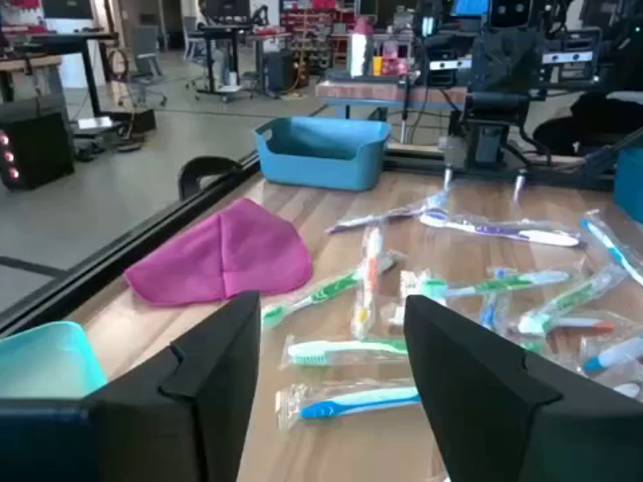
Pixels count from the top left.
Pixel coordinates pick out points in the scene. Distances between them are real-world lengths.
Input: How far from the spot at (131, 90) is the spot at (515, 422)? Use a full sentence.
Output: The spot at (131, 90) lies at a distance from the spot at (515, 422) of about 18.4 feet.
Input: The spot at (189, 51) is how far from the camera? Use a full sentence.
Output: The spot at (189, 51) appears at a camera distance of 17.3 feet.
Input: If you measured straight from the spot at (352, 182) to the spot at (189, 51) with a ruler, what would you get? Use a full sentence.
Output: The spot at (352, 182) and the spot at (189, 51) are 17.7 feet apart.
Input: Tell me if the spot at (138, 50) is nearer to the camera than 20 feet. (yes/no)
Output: yes
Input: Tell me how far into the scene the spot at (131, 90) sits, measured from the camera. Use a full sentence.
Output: Relative to the camera, the spot at (131, 90) sits at a depth of 16.1 feet.
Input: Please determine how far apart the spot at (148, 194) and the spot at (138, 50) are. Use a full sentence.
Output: A straight line from the spot at (148, 194) to the spot at (138, 50) would be 8.9 feet long.
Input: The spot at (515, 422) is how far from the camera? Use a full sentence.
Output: The spot at (515, 422) lies at roughly 0.2 feet from the camera.
